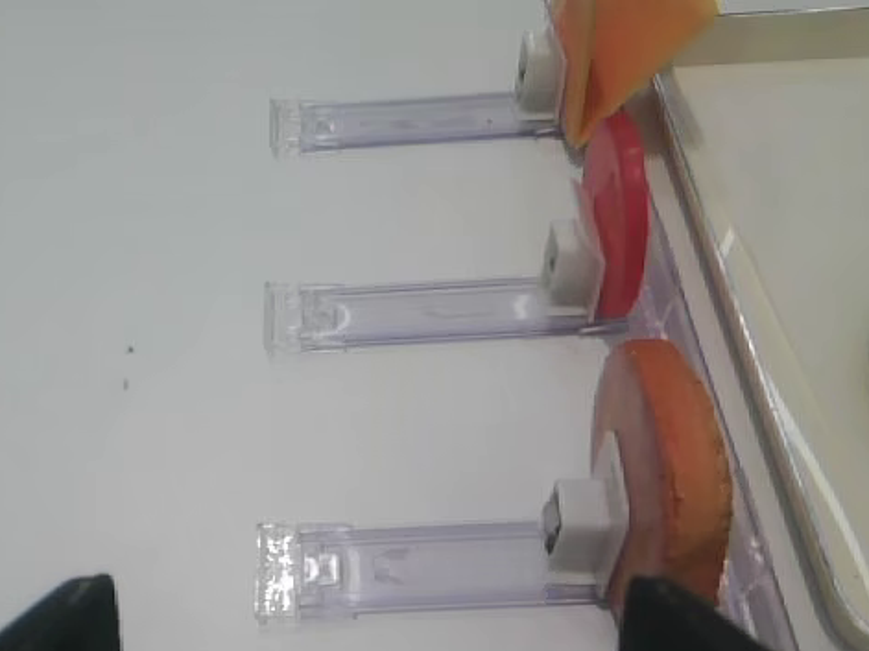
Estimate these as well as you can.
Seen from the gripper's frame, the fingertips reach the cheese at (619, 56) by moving 12.7 cm to the right, 6.5 cm up and 36.8 cm forward.
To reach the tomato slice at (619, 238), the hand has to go right.
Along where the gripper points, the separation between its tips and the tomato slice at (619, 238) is 25.2 cm.
